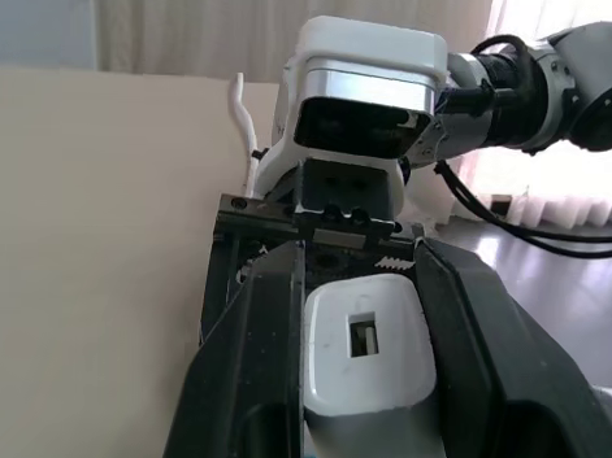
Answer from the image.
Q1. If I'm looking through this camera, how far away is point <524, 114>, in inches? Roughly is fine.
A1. 11 inches

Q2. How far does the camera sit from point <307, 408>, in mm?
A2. 74 millimetres

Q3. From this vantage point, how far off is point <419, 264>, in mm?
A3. 93 millimetres

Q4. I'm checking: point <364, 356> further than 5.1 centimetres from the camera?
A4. yep

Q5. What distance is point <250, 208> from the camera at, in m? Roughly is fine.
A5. 0.18 metres

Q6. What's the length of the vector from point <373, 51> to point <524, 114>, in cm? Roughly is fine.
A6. 19 centimetres

